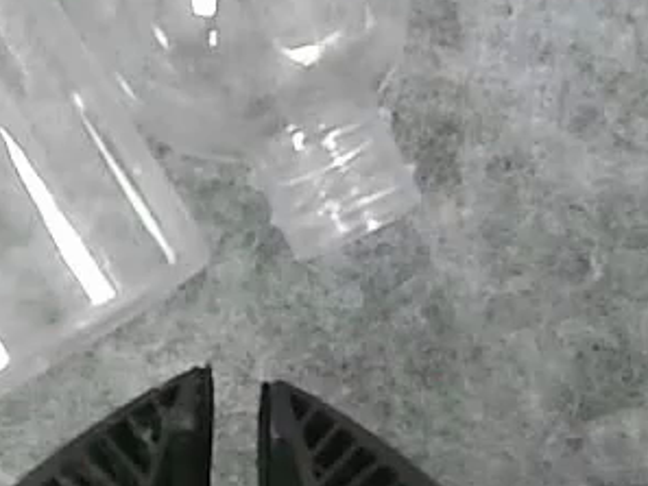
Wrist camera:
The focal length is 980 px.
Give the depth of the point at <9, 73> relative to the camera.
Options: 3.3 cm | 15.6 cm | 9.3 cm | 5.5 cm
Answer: 15.6 cm
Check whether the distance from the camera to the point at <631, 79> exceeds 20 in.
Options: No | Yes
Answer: No
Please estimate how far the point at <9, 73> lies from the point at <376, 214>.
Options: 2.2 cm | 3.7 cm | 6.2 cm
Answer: 6.2 cm
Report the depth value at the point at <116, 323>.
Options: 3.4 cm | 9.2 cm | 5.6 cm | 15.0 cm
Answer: 15.0 cm
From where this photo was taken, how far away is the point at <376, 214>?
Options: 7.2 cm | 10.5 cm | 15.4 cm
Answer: 15.4 cm
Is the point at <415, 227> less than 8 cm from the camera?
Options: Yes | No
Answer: No
